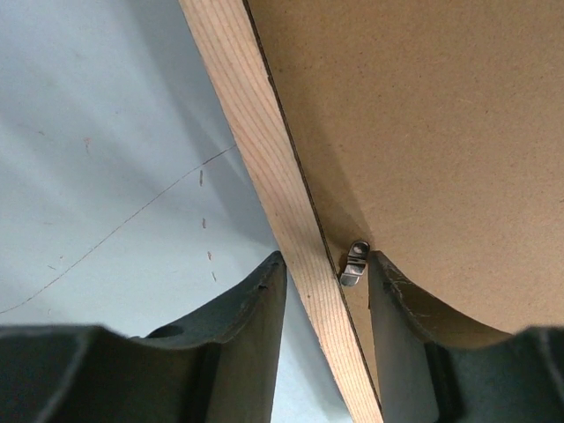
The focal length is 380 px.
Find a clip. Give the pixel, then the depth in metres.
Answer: (356, 262), 0.16m
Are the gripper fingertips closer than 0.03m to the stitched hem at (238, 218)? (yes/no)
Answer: Not found.
